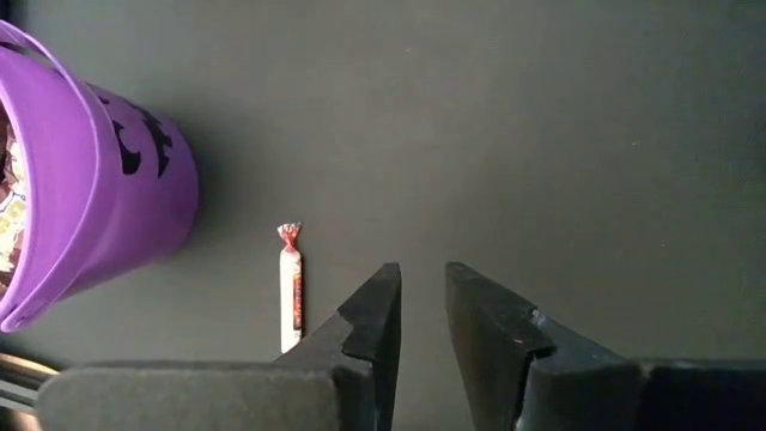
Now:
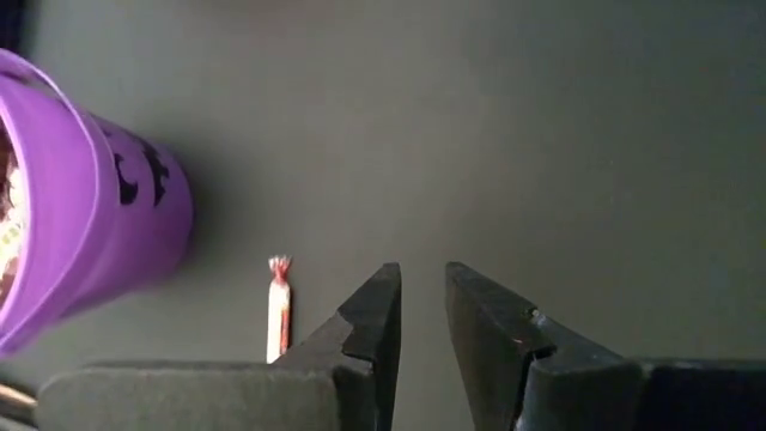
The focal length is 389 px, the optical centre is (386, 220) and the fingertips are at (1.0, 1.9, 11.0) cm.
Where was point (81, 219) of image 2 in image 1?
[83, 194]
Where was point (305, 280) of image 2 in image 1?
[315, 246]
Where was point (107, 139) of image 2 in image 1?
[105, 108]
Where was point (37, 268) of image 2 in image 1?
[42, 244]
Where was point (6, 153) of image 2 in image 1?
[5, 124]
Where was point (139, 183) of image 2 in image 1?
[141, 153]
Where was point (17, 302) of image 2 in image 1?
[25, 275]
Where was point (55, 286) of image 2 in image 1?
[61, 260]
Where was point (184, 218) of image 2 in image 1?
[190, 188]
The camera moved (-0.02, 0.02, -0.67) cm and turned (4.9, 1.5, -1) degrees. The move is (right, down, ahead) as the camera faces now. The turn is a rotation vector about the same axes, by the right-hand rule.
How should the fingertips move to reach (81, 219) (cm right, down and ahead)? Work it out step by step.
In image 1: (83, 194)
Lens distortion: small, but the point shifts too little to triangulate reliably
Estimated depth: about 16.6 cm
Right of the camera: about -13.2 cm
Down from the camera: about 0.0 cm
Offset = (right, down, depth) - fingertips = (-13.2, 0.0, 16.6) - (1.0, 1.9, 11.0) = (-14.2, -1.9, 5.6) cm
Would the fingertips close on that exact spot? no
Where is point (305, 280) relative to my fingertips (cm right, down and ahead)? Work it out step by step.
In image 1: (315, 246)
Lens distortion: small
Corrected for the turn = (315, 246) rotated by (-4.9, -1.5, 1) degrees = (303, 279)
Disparity in x = 303 - 305 = -2 px, too small to triangulate
Estimated depth: about 24.9 cm
Right of the camera = (x - centre x) * depth / focal length = (305 - 386) * 24.9 / 389 = -5.2 cm
Down from the camera = (y - centre y) * depth / focal length = (280 - 220) * 24.9 / 389 = 3.8 cm
Offset = (right, down, depth) - fingertips = (-5.2, 3.8, 24.9) - (1.0, 1.9, 11.0) = (-6.2, 1.9, 13.9) cm
Would the fingertips close on that exact spot? no
